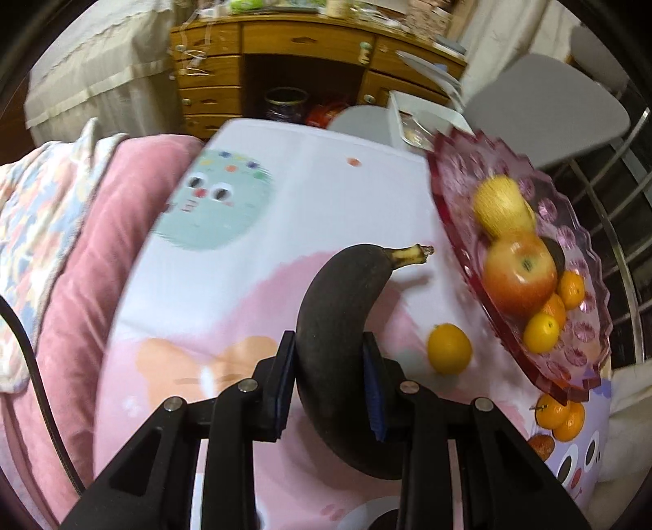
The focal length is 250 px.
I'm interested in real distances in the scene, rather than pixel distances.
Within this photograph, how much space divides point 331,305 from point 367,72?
975 millimetres

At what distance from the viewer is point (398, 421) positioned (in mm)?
66

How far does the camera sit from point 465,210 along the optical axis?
209mm

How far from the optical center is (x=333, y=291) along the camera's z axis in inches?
4.57

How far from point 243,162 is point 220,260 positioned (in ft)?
0.36

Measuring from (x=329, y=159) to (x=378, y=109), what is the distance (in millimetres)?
637

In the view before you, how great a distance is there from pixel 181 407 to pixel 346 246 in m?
0.16

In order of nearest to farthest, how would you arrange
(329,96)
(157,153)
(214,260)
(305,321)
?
(305,321) < (214,260) < (157,153) < (329,96)

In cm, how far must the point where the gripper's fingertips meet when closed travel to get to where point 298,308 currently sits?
4.2

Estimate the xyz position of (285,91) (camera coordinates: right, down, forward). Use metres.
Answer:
(-0.215, -0.999, 1.080)

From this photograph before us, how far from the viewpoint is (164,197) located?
382 mm

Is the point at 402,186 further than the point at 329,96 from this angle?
No

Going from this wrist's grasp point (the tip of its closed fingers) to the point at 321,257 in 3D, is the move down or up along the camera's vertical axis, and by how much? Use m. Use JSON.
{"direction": "up", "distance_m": 0.049}

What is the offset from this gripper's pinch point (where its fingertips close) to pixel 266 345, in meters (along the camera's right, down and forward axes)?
(-0.037, 0.009, 0.022)

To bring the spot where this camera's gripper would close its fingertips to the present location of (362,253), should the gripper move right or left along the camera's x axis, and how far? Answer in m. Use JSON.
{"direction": "right", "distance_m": 0.021}

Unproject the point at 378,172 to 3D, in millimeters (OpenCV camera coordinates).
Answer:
(55, -106, 237)

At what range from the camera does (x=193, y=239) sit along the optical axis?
0.577 ft

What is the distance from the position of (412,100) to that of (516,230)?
0.69m

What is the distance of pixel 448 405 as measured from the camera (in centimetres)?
7.1

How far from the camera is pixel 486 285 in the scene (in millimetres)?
167

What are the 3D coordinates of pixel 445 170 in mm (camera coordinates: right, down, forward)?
(98, -86, 175)

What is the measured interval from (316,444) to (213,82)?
121.2cm

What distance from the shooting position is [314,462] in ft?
0.41

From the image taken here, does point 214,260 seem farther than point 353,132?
No

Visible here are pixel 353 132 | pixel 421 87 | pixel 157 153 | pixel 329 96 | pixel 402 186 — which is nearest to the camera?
pixel 402 186

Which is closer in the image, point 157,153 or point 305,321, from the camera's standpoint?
point 305,321

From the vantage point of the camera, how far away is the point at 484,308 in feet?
0.35
